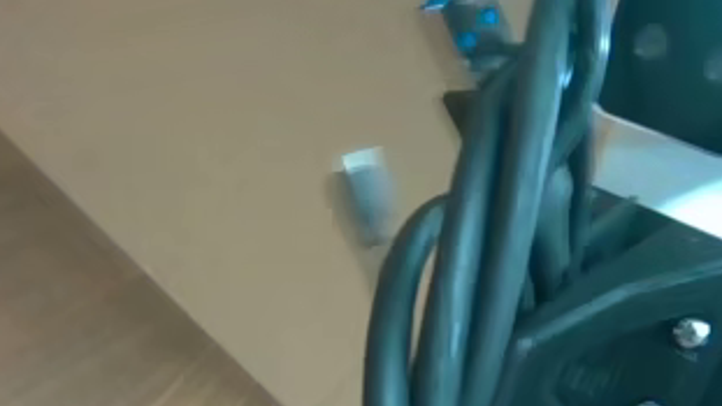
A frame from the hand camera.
Question: Tell me if the point at (391,5) is beyond 30 cm from the camera. Answer in JSON.
Answer: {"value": true}

Question: Say the depth of the point at (358,112). (in centimetres) Roughly is fine. Answer in JSON.
Answer: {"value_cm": 85}

Question: The point at (692,47) or the point at (221,19): which one is nearer the camera? Answer in JSON.
Answer: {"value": "point at (692,47)"}

Question: Find the distance between the point at (142,80) and the camera. (in centimetres) Roughly is fine. Answer in JSON.
Answer: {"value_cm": 88}

